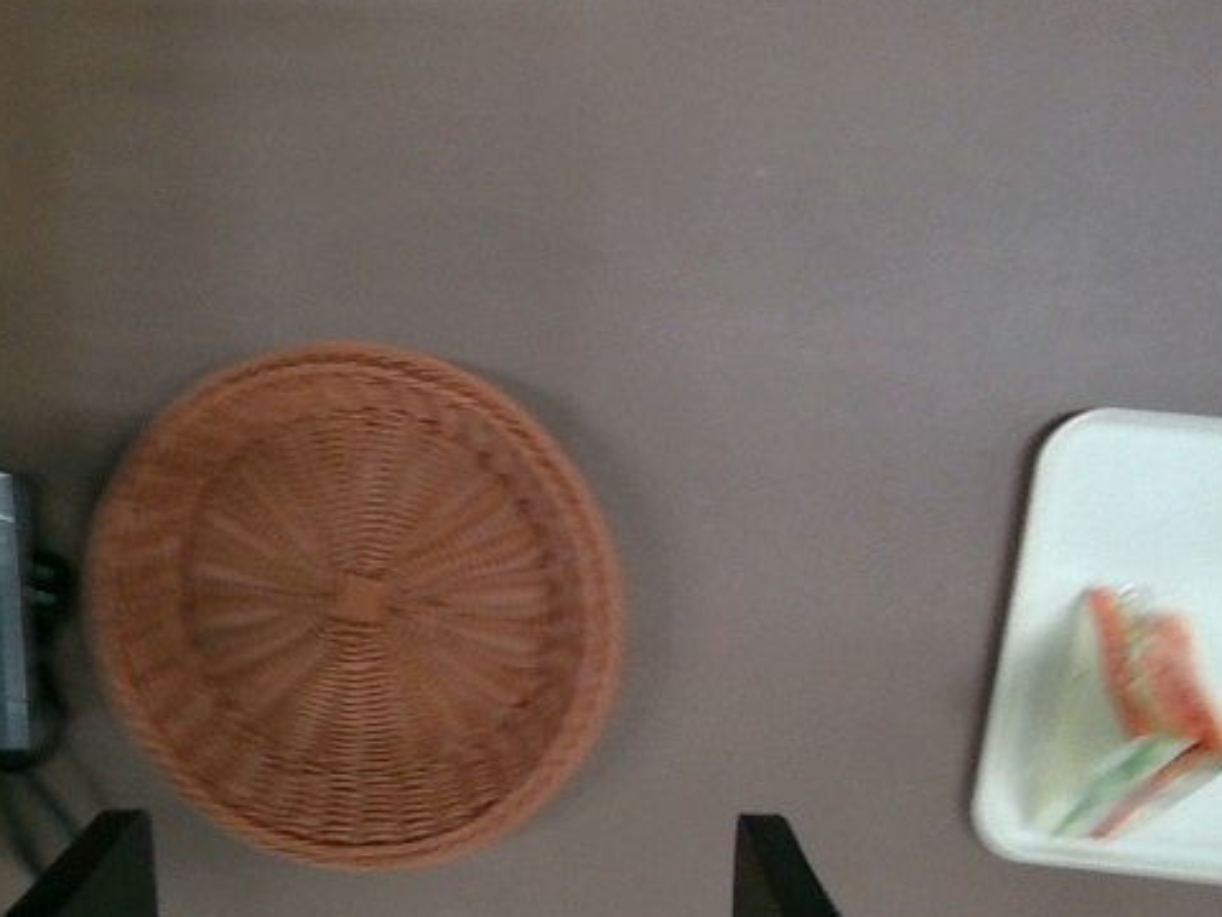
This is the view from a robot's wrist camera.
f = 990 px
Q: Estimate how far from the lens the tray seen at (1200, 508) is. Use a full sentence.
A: The distance from the camera to the tray seen at (1200, 508) is 543 mm.
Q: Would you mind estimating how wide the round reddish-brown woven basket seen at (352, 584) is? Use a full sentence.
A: The width across the round reddish-brown woven basket seen at (352, 584) works out to 291 mm.
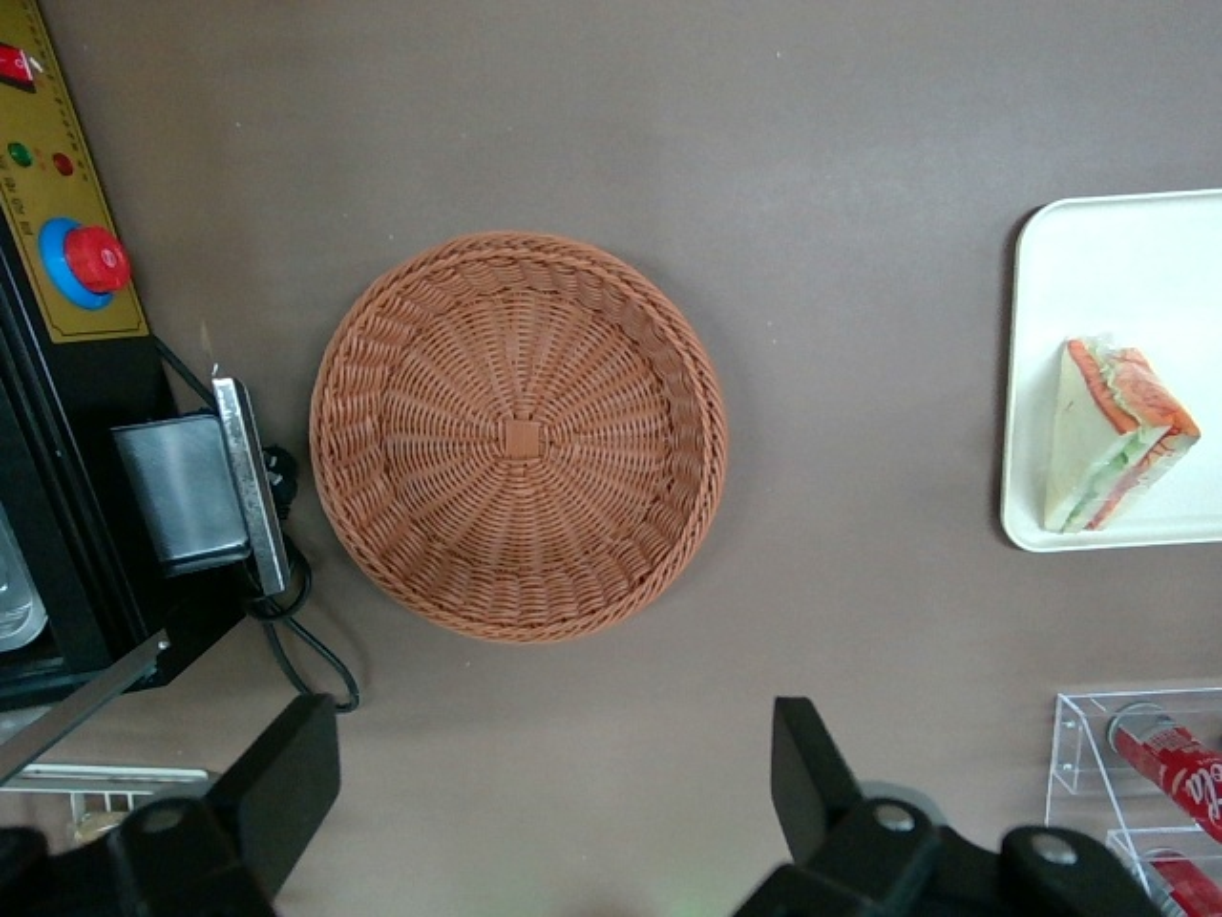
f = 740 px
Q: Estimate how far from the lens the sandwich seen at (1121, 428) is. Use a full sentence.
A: The distance from the camera to the sandwich seen at (1121, 428) is 472 mm.
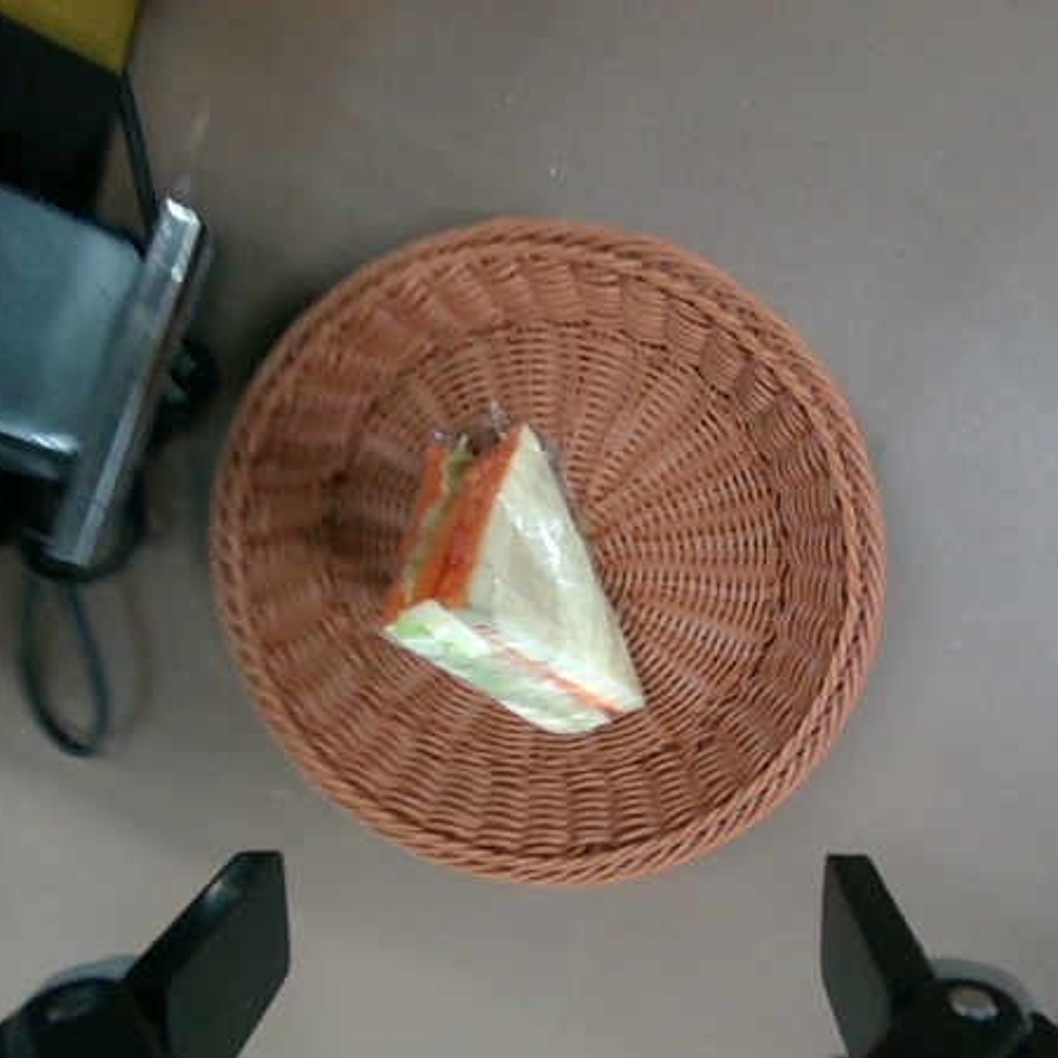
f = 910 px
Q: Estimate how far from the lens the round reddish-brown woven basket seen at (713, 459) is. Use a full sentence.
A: The distance from the camera to the round reddish-brown woven basket seen at (713, 459) is 415 mm.
